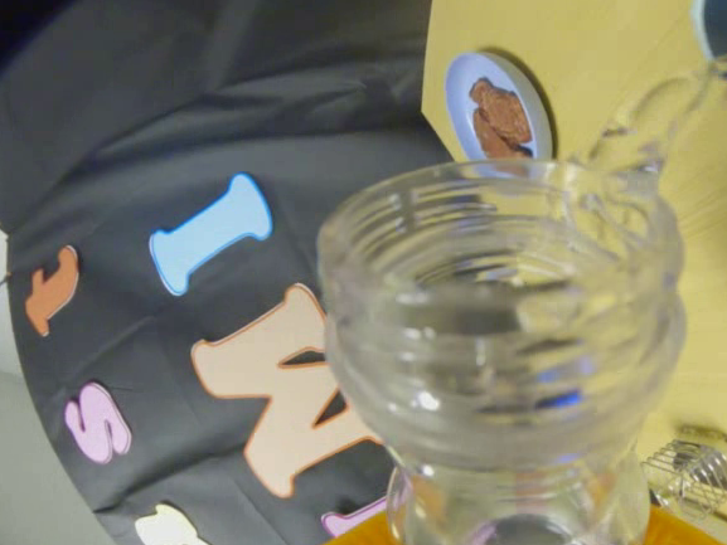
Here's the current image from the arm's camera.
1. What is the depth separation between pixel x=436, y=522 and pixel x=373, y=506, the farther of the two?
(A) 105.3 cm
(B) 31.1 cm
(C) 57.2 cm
(C)
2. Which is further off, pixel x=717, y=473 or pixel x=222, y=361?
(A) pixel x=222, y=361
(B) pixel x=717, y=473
(A)
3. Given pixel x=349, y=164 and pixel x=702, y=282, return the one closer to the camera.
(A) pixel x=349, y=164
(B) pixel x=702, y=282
(B)
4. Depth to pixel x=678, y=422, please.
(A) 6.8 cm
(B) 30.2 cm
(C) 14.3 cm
(B)
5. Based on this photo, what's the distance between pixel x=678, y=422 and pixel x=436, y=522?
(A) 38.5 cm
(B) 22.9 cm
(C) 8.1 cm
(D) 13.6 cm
(A)
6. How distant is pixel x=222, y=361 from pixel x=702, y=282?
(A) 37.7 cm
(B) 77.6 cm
(B)
